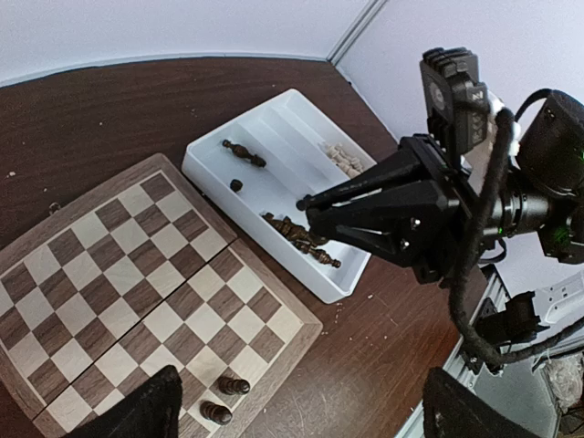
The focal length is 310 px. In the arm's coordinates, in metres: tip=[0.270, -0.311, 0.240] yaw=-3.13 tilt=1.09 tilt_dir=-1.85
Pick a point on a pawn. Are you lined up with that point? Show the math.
Pawn: at (215, 412)
Where the gripper would land if lowered straight down: (196, 394)
Offset right in the picture ≈ 0.008 m
Offset up in the picture ≈ -0.014 m
Picture right, in the arm's axes = (cos(yaw), sin(yaw)) = (cos(-3.13), sin(-3.13)) = (-1.000, -0.012)
Picture up, in the arm's axes = (-sin(yaw), cos(yaw)) = (0.012, -1.000)
Move = offset right * picture right + offset up * picture up = 0.008 * (-1.000, -0.012) + (-0.014) * (0.012, -1.000) = (-0.008, 0.014) m
New position = tip + move = (0.270, -0.311) + (-0.008, 0.014) = (0.262, -0.297) m
Distance to move = sqrt((-0.008)^2 + 0.014^2) = 0.016 m
Lined up (within 0.02 m)? 0.016 < 0.02, so yes
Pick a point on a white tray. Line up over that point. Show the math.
White tray: at (285, 130)
Where the gripper would land if lowered straight down: (196, 394)
Offset right in the picture ≈ 0.072 m
Offset up in the picture ≈ 0.392 m
Picture right, in the arm's axes = (cos(yaw), sin(yaw)) = (cos(-3.13), sin(-3.13)) = (-1.000, -0.012)
Picture up, in the arm's axes = (-sin(yaw), cos(yaw)) = (0.012, -1.000)
Move = offset right * picture right + offset up * picture up = 0.072 * (-1.000, -0.012) + 0.392 * (0.012, -1.000) = (-0.067, -0.393) m
New position = tip + move = (0.270, -0.311) + (-0.067, -0.393) = (0.203, -0.704) m
Distance to move = sqrt((-0.067)^2 + (-0.393)^2) = 0.399 m
Lined up before moving (within 0.02 m)? 0.399 >= 0.02, so no
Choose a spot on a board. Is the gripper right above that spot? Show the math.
Board: at (129, 286)
Where the gripper would land if lowered straight down: (196, 394)
Offset right in the picture ≈ -0.080 m
Offset up in the picture ≈ 0.088 m
Picture right, in the arm's axes = (cos(yaw), sin(yaw)) = (cos(-3.13), sin(-3.13)) = (-1.000, -0.012)
Picture up, in the arm's axes = (-sin(yaw), cos(yaw)) = (0.012, -1.000)
Move = offset right * picture right + offset up * picture up = -0.080 * (-1.000, -0.012) + 0.088 * (0.012, -1.000) = (0.081, -0.087) m
New position = tip + move = (0.270, -0.311) + (0.081, -0.087) = (0.351, -0.398) m
Distance to move = sqrt(0.081^2 + (-0.087)^2) = 0.119 m
Lined up (within 0.02 m)? 0.119 >= 0.02, so no
